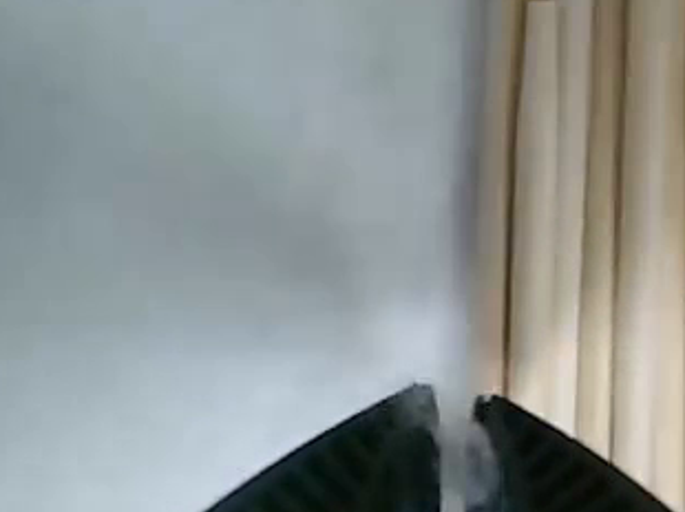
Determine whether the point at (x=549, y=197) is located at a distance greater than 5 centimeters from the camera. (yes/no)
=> Yes.
